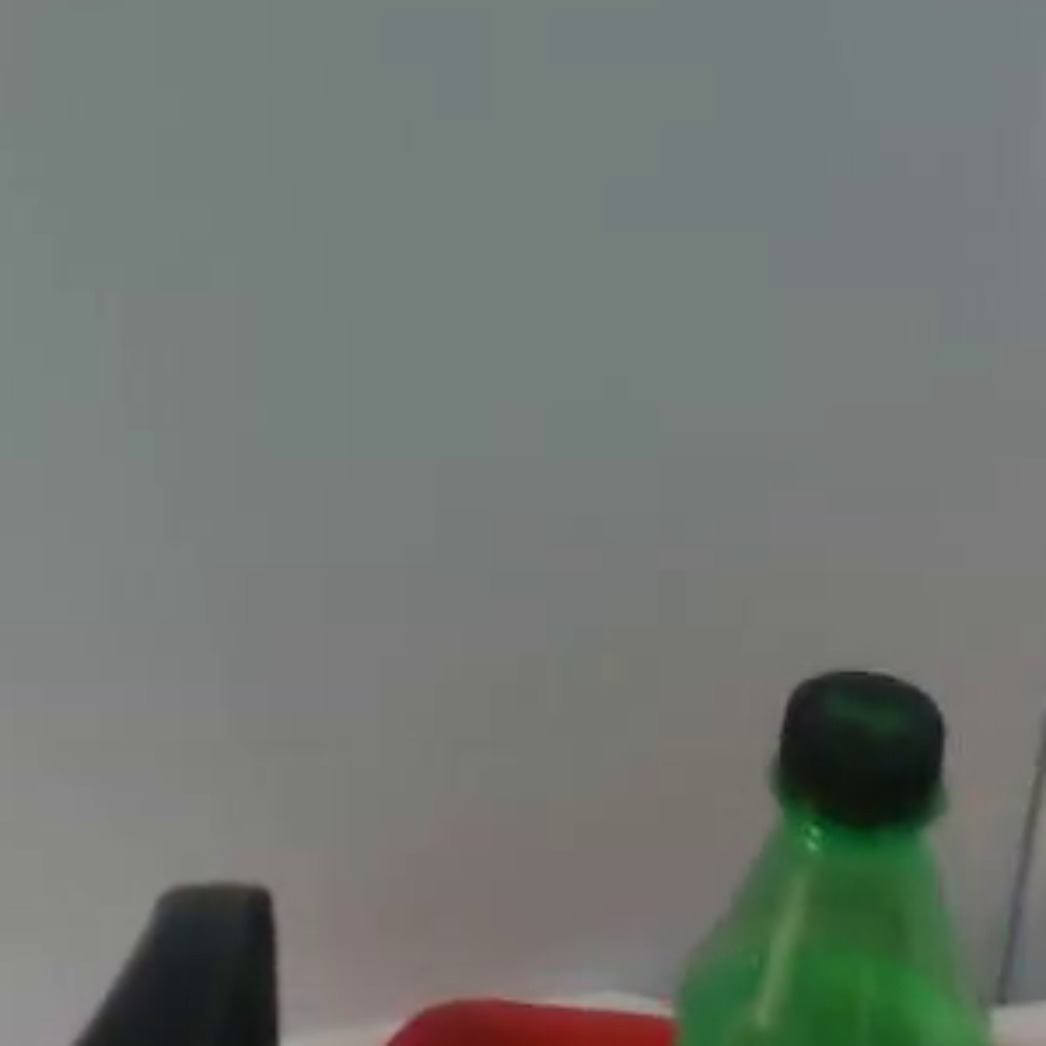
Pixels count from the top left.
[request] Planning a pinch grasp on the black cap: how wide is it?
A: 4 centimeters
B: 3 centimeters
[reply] B
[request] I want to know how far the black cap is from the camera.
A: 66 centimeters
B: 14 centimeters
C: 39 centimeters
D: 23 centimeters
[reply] C
